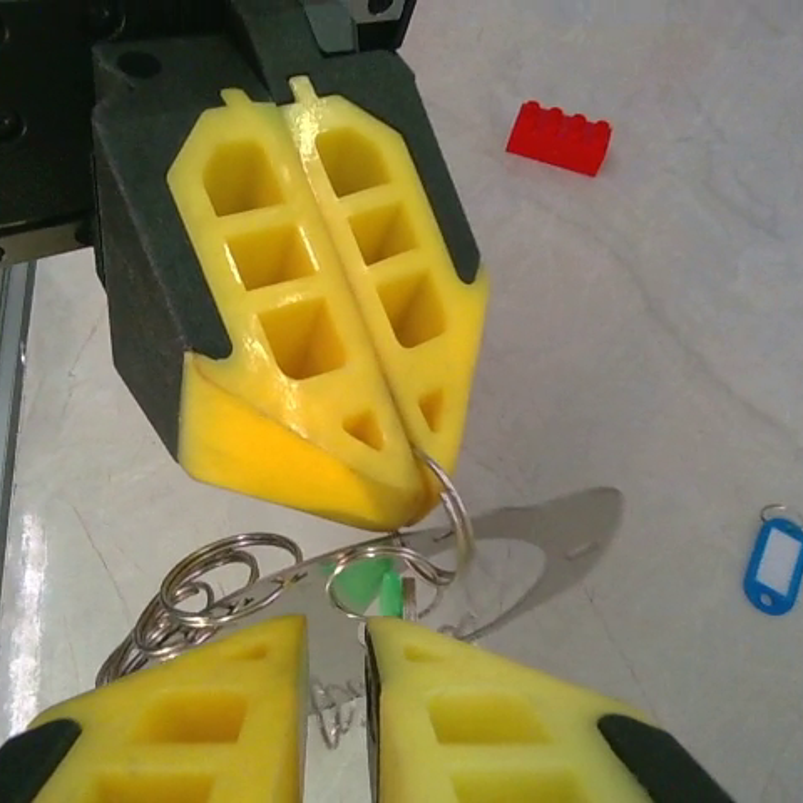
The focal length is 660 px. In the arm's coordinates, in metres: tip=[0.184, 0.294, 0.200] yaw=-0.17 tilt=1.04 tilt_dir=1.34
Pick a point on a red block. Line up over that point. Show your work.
Red block: at (546, 134)
Spot straight below the gripper: (286, 763)
Error right in the image ≈ 0.159 m
Error up in the image ≈ 0.368 m
Image right, in the arm's axes = (cos(yaw), sin(yaw)) = (cos(-0.17), sin(-0.17)) = (0.986, -0.169)
Image up, in the arm's axes = (-sin(yaw), cos(yaw)) = (0.169, 0.986)
Move = error right × image right + error up × image up = 0.159 × (0.986, -0.169) + 0.368 × (0.169, 0.986) = (0.219, 0.336) m
Goal = tip + move = (0.184, 0.294) + (0.219, 0.336) = (0.403, 0.630) m
Length of the move = √(0.219² + 0.336²) = 0.401 m
Lined up to begin with (within 0.02 m)? 0.401 ≥ 0.02, so no
